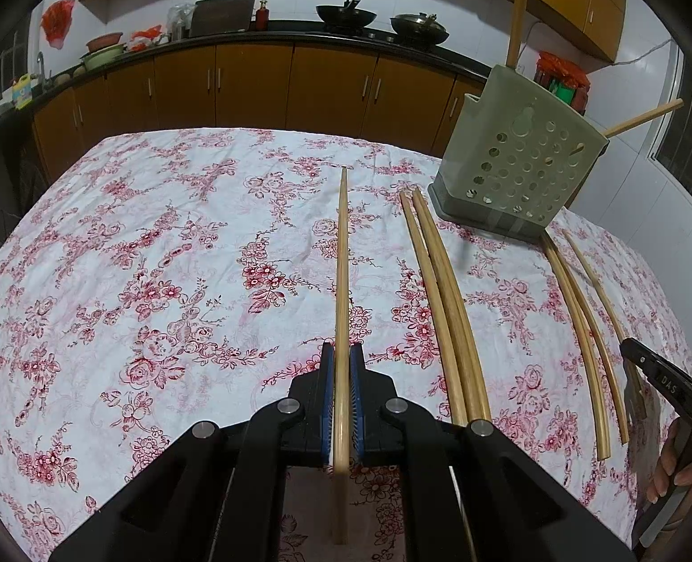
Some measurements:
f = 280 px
**Farther one, the point at (474, 87) or the perforated green utensil holder at pixel (520, 167)?**
the point at (474, 87)

**How far is the worktop at pixel (118, 261) from where the picture was taken? Roughly is fine.**
approximately 0.14 m

**Which lies at the greater depth: the point at (298, 328) or the point at (276, 150)?**
the point at (276, 150)

